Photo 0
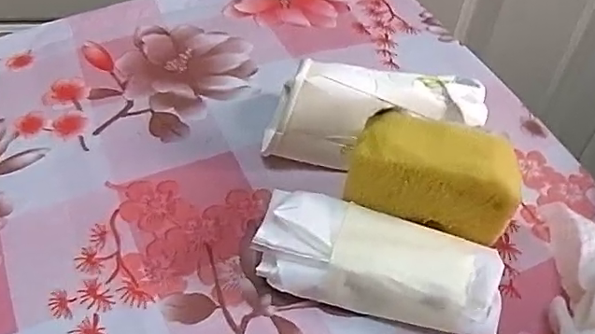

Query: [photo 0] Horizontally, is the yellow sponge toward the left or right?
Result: Right
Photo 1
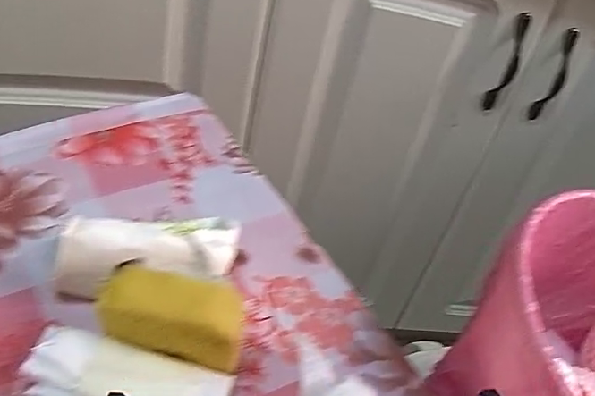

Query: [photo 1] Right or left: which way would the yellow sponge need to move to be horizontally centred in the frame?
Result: Right
